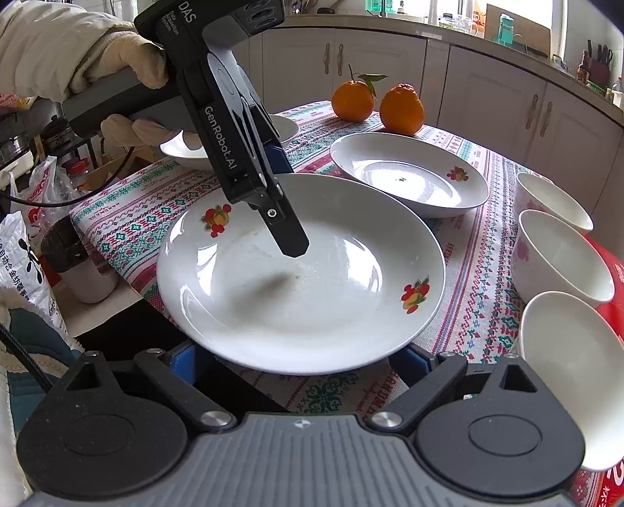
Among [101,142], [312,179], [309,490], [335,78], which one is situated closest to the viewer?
[309,490]

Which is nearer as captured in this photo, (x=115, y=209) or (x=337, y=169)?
(x=115, y=209)

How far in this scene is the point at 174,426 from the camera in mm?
51

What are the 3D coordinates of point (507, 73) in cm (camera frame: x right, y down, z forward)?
(71.2, -67.2, 64.1)

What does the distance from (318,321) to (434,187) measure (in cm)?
24.3

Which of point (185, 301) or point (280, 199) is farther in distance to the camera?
point (280, 199)

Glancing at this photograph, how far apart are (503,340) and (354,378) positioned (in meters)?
0.11

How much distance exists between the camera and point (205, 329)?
0.12 m

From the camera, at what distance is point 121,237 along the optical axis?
0.23 metres

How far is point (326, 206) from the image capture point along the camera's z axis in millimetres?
208

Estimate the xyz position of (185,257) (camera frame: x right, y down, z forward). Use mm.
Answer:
(-68, -6, 160)

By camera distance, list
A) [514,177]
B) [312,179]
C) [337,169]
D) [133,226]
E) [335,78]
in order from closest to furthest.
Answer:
1. [312,179]
2. [133,226]
3. [337,169]
4. [514,177]
5. [335,78]

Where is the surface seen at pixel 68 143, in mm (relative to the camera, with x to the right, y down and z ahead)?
(-1170, -623, 996)

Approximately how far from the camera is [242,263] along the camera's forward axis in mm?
178

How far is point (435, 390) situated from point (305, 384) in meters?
0.09

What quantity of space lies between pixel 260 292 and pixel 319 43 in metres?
1.22

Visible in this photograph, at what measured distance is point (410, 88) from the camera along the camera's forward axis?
0.40m

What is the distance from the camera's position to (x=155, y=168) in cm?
33.0

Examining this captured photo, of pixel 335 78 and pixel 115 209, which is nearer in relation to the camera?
pixel 115 209

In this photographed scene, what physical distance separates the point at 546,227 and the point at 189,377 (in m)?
0.29

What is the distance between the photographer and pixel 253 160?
13.4 cm

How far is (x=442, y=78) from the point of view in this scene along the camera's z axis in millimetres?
799

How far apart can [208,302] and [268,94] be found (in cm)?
137.3
